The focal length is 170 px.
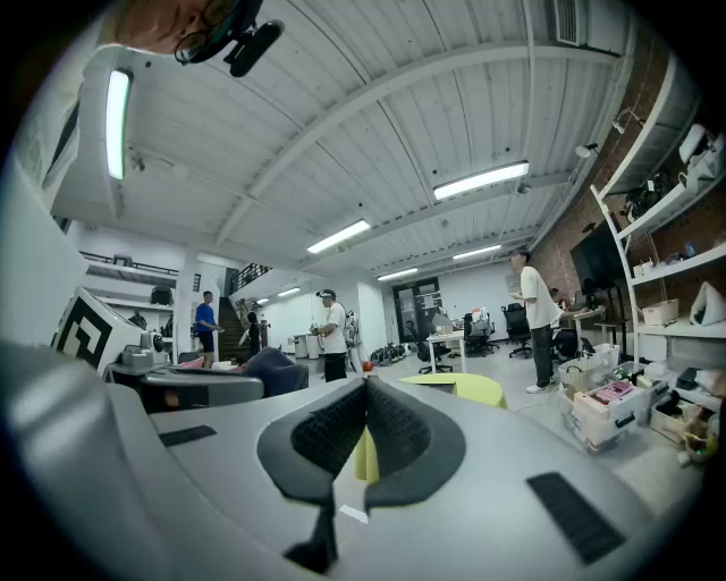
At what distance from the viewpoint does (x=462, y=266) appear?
18.121ft

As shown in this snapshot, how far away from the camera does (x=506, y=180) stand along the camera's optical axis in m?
2.07

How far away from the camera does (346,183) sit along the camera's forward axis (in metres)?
2.16

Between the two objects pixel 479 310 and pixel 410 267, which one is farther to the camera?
pixel 410 267

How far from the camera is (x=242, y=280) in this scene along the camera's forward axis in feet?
19.06

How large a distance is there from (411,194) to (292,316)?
17.496ft

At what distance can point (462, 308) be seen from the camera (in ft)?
18.00

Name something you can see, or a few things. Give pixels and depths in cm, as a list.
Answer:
- yellow-green table [465, 388]: 69.1 cm

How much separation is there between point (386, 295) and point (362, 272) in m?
1.44

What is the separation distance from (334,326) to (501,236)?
15.924 ft

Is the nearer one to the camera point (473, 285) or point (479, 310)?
point (479, 310)

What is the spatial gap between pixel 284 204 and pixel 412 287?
5.11 meters

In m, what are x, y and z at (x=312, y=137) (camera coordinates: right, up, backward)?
(-0.535, 1.527, -1.290)

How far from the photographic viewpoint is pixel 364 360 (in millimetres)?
4562

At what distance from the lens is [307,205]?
2499 mm

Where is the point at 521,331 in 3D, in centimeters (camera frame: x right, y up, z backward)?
(359.2, -86.7, -319.8)

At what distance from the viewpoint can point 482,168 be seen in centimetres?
190.2

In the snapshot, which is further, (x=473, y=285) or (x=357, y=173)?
(x=473, y=285)
